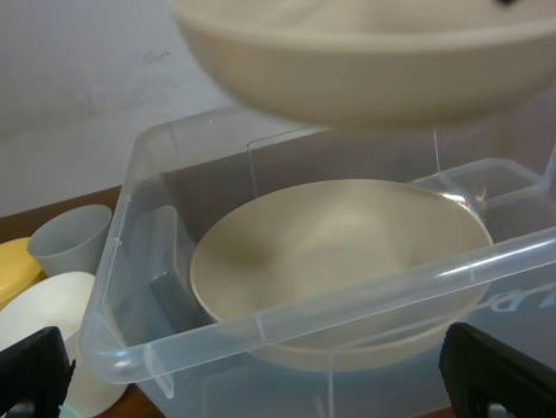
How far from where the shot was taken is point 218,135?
37.4cm

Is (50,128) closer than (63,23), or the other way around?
(63,23)

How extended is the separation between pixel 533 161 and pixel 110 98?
0.526 m

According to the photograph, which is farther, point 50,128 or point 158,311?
point 50,128

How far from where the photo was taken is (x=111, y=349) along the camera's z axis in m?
0.138

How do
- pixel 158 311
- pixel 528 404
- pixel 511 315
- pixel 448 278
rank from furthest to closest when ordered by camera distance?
pixel 158 311 > pixel 511 315 > pixel 448 278 > pixel 528 404

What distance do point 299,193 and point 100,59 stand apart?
35.9cm

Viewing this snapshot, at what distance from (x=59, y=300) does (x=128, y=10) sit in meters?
0.387

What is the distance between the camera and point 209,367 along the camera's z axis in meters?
0.165

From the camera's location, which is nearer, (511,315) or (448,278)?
(448,278)

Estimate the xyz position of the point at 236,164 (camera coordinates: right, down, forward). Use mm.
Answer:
(-42, -44, 392)

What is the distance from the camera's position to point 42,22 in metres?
0.483

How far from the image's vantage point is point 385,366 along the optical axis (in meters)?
0.197

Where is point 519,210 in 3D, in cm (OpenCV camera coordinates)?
(22.2, 0.2, 36.9)

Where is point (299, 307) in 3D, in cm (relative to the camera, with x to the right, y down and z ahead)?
(0.8, 3.6, 14.5)

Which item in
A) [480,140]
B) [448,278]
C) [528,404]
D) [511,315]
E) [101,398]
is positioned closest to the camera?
[528,404]

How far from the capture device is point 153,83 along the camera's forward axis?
0.544 m

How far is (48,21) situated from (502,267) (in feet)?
1.868

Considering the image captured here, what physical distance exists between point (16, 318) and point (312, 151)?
295 mm

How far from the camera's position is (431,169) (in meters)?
0.444

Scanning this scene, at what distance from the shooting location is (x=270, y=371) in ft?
0.584

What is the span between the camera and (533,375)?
2.73 inches

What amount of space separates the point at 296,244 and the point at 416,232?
0.320 ft
